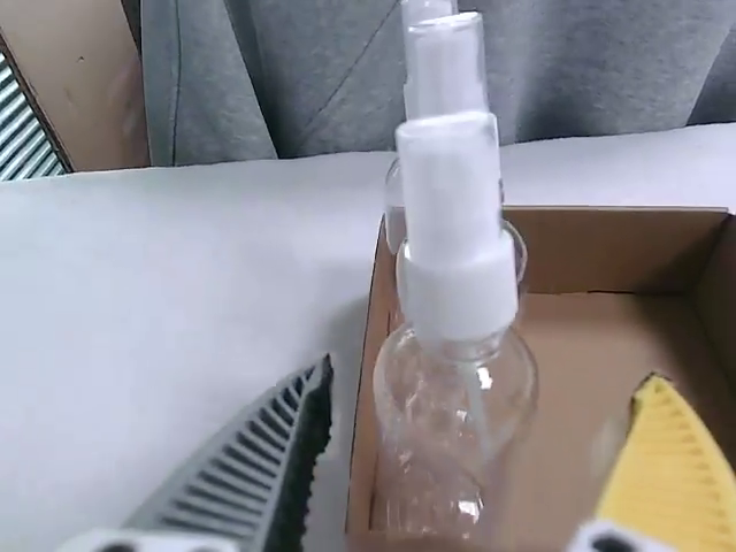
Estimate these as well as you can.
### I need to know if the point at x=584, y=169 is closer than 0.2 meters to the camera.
no

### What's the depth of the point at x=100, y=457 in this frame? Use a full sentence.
In camera coordinates, the point at x=100, y=457 has a depth of 0.222 meters.

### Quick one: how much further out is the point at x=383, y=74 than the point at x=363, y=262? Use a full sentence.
Compared with the point at x=363, y=262, the point at x=383, y=74 is farther from the lens by 0.073 meters.

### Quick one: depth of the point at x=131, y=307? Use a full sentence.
The camera depth at the point at x=131, y=307 is 0.293 meters.

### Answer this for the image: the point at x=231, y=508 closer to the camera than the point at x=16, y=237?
yes

